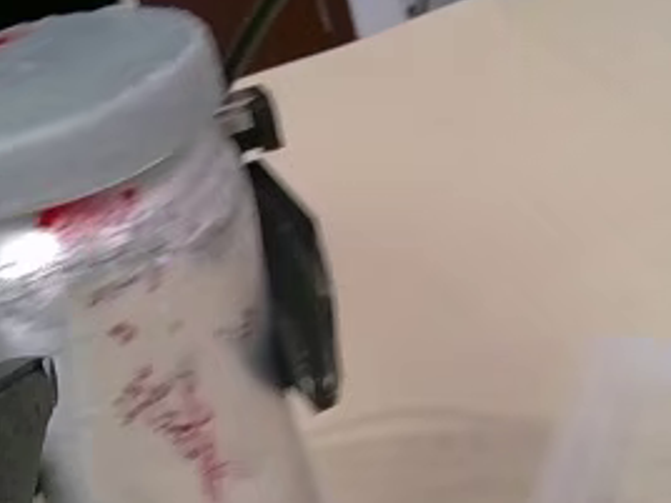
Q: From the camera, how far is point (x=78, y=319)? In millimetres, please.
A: Around 132 mm.
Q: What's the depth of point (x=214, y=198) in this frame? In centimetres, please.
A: Around 14.0 cm.
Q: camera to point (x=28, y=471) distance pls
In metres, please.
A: Around 0.094 m.
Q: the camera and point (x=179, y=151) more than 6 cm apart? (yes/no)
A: Yes.
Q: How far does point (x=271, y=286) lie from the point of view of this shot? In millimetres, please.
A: Around 159 mm.
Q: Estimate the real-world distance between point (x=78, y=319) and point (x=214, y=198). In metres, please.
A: Around 0.025 m.
